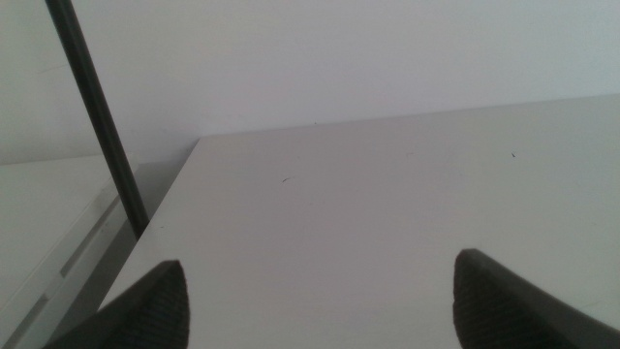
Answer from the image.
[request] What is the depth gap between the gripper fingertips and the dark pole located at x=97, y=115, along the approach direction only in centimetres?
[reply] 31.7 centimetres
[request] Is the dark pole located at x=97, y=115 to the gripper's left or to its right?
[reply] Left
